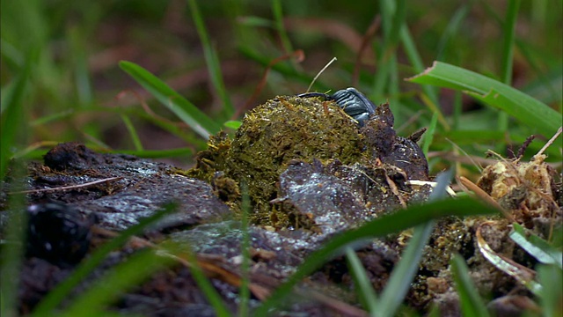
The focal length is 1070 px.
more remote of the twig at 69,187 and the green grass blade at 493,95 - The green grass blade.
more remote of point 301,209 and the black shiny beetle at 348,103 - The black shiny beetle at 348,103.
point 447,238 depth value - 0.209 m.
point 192,224 z distance from camera - 0.204 m.
point 382,167 camera range - 0.221 m.
Euclidean distance the black shiny beetle at 348,103 to the green grass blade at 493,95 - 0.071 m.
